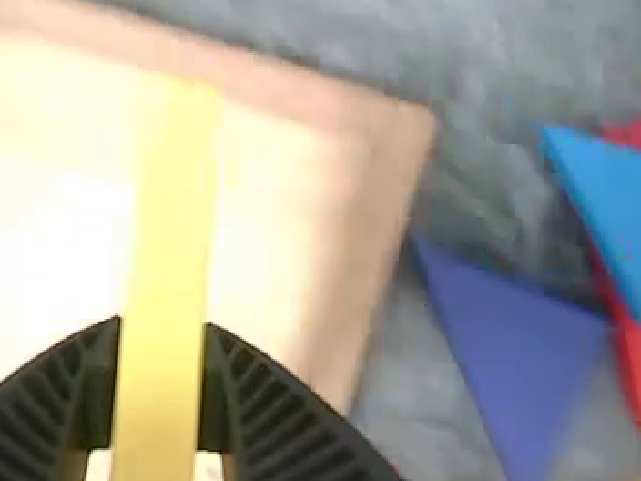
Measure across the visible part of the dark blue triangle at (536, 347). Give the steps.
Physical size ≈ 3.3 cm
Edge pixels: (464, 379), (603, 319)
Size in pixels = √((603 − 464)² + (379 − 319)²) = 151 px
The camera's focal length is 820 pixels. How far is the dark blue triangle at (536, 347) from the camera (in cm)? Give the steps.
Distance = focal length × physical size ÷ size in pixels = 820 × 3.3 ÷ 151 = 17.9 cm
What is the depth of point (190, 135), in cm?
12.1
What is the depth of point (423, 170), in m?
0.18
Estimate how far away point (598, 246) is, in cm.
17.9
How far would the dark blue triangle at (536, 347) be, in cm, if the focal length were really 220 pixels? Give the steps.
Distance = focal length × physical size ÷ size in pixels = 220 × 3.3 ÷ 151 = 4.8 cm
